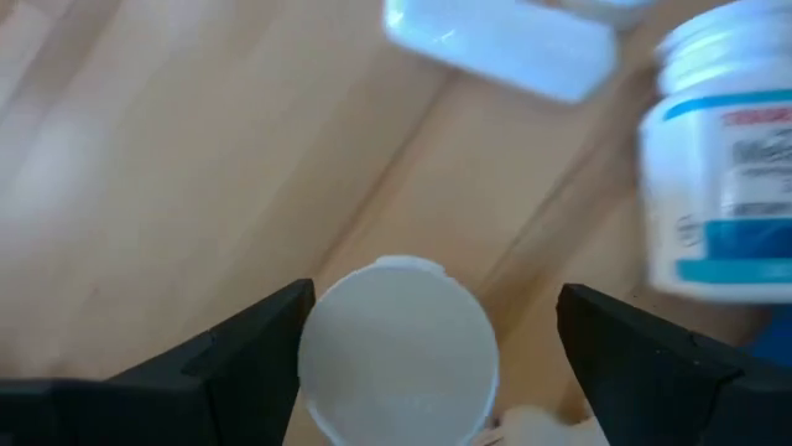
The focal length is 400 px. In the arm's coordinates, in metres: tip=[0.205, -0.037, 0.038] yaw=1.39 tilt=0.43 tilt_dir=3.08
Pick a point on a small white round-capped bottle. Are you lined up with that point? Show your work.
Small white round-capped bottle: pixel (396, 351)
Going straight down, the gripper lands at: (436, 296)
Offset right in the picture ≈ -0.009 m
Offset up in the picture ≈ -0.010 m
Picture right, in the arm's axes = (cos(yaw), sin(yaw)) = (cos(1.39), sin(1.39)) = (0.180, 0.984)
Picture up, in the arm's axes = (-sin(yaw), cos(yaw)) = (-0.984, 0.180)
Move = offset right × picture right + offset up × picture up = -0.009 × (0.180, 0.984) + (-0.010) × (-0.984, 0.180) = (0.008, -0.011) m
Goal = tip + move = (0.205, -0.037) + (0.008, -0.011) = (0.213, -0.048) m
Length of the move = √(0.008² + (-0.011)²) = 0.014 m
Lined up (within 0.02 m)? 0.014 < 0.02, so yes
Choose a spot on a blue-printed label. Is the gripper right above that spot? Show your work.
Blue-printed label: pixel (722, 148)
Going straight down, the gripper lands at: (436, 296)
Offset right in the picture ≈ 0.078 m
Offset up in the picture ≈ 0.040 m
Picture right, in the arm's axes = (cos(yaw), sin(yaw)) = (cos(1.39), sin(1.39)) = (0.180, 0.984)
Picture up, in the arm's axes = (-sin(yaw), cos(yaw)) = (-0.984, 0.180)
Move = offset right × picture right + offset up × picture up = 0.078 × (0.180, 0.984) + 0.040 × (-0.984, 0.180) = (-0.025, 0.084) m
Goal = tip + move = (0.205, -0.037) + (-0.025, 0.084) = (0.180, 0.047) m
Length of the move = √((-0.025)² + 0.084²) = 0.088 m
Lined up (within 0.02 m)? 0.088 ≥ 0.02, so no
